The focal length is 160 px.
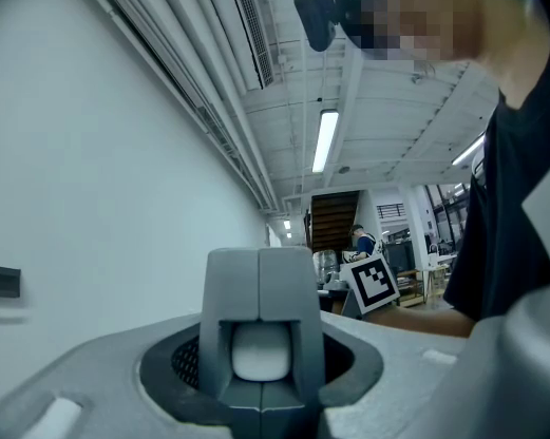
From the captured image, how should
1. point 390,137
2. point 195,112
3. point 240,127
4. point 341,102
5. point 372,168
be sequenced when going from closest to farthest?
point 195,112, point 341,102, point 240,127, point 390,137, point 372,168

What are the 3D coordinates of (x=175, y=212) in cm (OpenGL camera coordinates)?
(-74.8, 6.1, -107.8)

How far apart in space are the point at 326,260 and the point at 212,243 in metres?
3.422

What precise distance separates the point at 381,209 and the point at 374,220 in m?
0.932

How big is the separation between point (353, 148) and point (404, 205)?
212.8cm

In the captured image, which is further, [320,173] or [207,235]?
[320,173]

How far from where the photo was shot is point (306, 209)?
14.155 ft

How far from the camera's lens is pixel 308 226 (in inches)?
173.20

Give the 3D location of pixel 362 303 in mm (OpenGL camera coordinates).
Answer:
(106, -98, -164)

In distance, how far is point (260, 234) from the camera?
3784 millimetres

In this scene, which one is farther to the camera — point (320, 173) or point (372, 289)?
point (320, 173)

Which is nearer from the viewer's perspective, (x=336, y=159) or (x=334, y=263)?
(x=336, y=159)

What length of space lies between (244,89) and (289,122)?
2.905ft

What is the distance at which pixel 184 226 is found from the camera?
3.802 feet

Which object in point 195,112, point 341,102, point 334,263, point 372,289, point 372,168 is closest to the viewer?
point 372,289

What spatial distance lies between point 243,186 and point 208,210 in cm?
149.5

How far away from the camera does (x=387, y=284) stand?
17.6 centimetres

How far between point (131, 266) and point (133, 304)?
0.204m

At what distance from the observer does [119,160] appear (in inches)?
24.67

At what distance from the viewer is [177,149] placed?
1178 mm

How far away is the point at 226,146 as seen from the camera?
1970 millimetres

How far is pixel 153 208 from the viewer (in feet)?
2.841

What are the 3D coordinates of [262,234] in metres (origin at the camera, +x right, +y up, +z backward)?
(-0.320, -0.386, -3.999)
